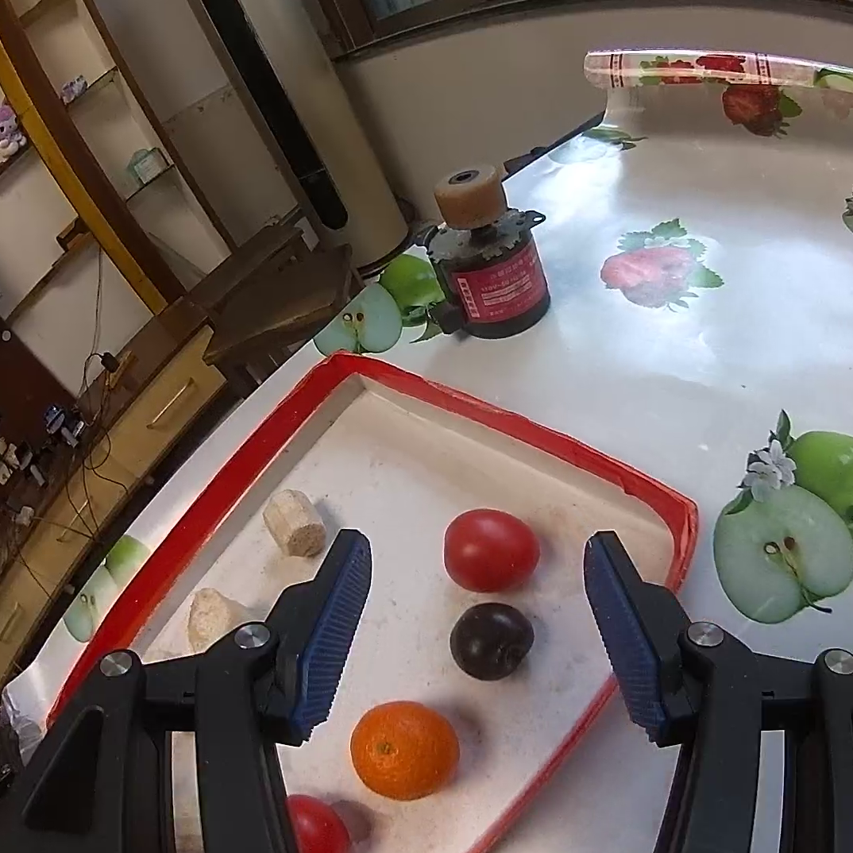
> If someone denied that the red label @ column 507, row 289 is farther from the camera than the small orange @ column 406, row 748, would they be wrong or right?
wrong
> If this photo were turned upside down, which would then appear lower in it: the smooth red tomato @ column 490, row 547 or the small orange @ column 406, row 748?
the smooth red tomato
